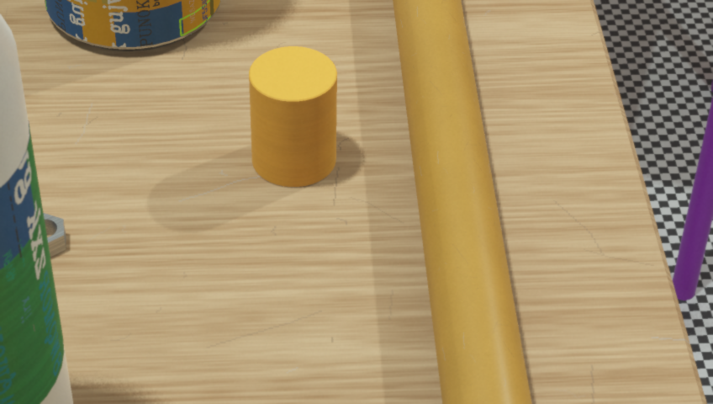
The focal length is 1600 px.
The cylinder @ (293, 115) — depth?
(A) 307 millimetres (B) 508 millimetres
B
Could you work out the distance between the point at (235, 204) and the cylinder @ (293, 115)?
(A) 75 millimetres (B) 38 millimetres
B
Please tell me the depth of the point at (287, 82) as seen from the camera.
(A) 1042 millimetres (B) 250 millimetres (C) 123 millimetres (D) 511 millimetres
D
